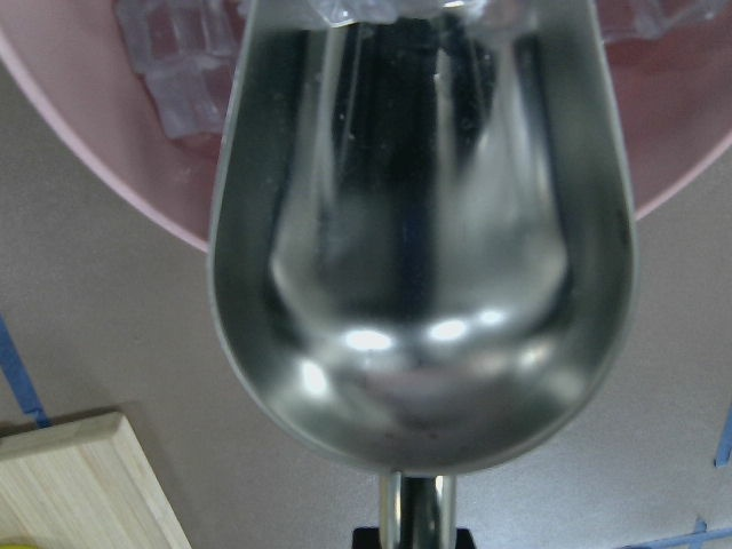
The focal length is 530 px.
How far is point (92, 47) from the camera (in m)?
0.137
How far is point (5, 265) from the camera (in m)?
0.230
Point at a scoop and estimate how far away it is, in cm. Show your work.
Position in the image: (423, 251)
Edge pixels: (211, 274), (633, 274)
Apparent span = 633 - 211 = 422 px
True span: about 10.4 cm
Depth = focal length * true span / apparent span = 530 * 10.4 / 422 = 13.1 cm
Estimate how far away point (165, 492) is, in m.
0.298
